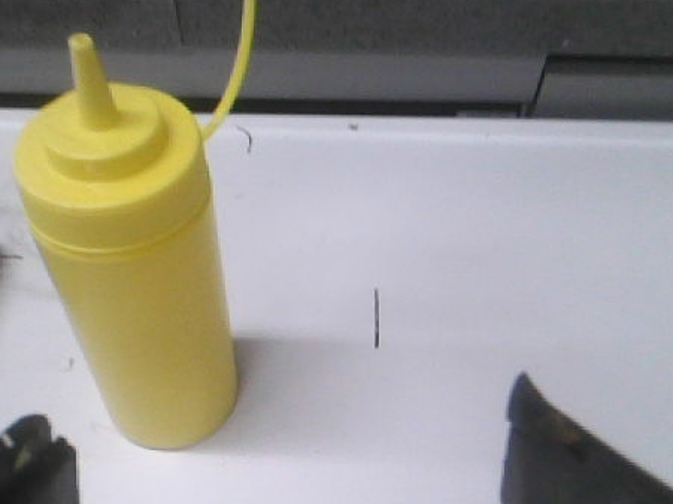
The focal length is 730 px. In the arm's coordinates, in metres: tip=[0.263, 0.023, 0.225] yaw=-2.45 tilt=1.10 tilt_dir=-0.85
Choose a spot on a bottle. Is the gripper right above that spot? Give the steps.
Bottle: pixel (111, 167)
Where the gripper would land: below the image
Gap right in the image ≈ -0.052 m
Gap up in the image ≈ 0.111 m
Image right, in the arm's axes = (cos(yaw), sin(yaw)) = (cos(-2.45), sin(-2.45)) = (-0.770, -0.638)
Image up, in the arm's axes = (-sin(yaw), cos(yaw)) = (0.638, -0.770)
Move = gap right × image right + gap up × image up = -0.052 × (-0.770, -0.638) + 0.111 × (0.638, -0.770) = (0.111, -0.052) m
Target = tip + move = (0.263, 0.023) + (0.111, -0.052) = (0.374, -0.029) m
Length of the move = √(0.111² + (-0.052)²) = 0.123 m
Lined up (within 0.02 m)? 0.123 ≥ 0.02, so no
